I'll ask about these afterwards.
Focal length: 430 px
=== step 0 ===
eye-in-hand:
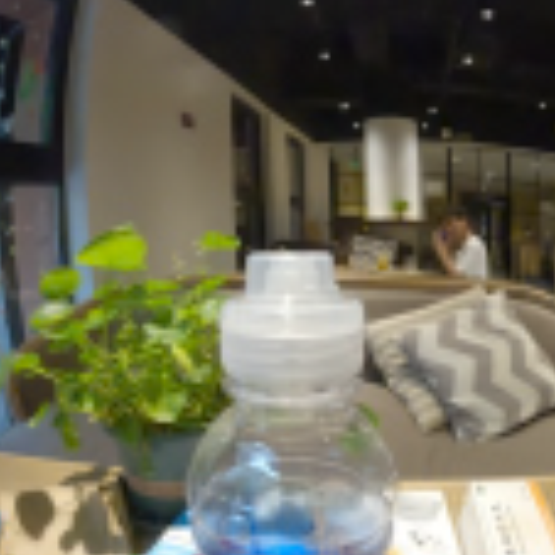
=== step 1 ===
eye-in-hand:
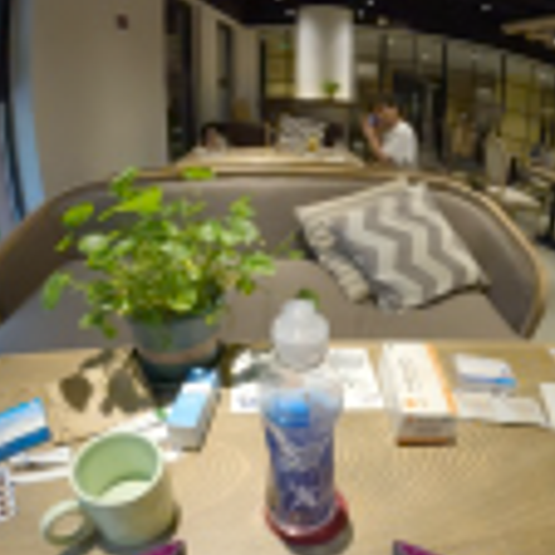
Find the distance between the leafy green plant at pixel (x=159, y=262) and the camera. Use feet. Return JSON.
{"value_ft": 1.7}
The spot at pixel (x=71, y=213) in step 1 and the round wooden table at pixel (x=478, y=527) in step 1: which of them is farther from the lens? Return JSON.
{"value": "spot at pixel (x=71, y=213) in step 1"}
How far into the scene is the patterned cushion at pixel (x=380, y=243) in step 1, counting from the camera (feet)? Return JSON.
{"value_ft": 4.3}
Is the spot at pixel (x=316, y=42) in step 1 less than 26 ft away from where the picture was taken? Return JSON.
{"value": true}
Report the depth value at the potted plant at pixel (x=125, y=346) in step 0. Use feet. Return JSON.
{"value_ft": 1.2}
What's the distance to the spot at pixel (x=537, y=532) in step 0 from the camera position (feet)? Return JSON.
{"value_ft": 0.8}
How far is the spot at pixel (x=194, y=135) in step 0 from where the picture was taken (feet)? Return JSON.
{"value_ft": 9.2}
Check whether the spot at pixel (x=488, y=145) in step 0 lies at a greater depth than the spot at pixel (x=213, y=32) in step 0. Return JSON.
{"value": true}
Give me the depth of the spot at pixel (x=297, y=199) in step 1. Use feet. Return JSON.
{"value_ft": 5.1}
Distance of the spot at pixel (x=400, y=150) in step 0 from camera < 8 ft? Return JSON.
{"value": false}
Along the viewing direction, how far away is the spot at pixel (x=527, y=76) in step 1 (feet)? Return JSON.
{"value_ft": 17.1}
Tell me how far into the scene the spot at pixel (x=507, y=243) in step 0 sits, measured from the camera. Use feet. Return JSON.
{"value_ft": 18.3}
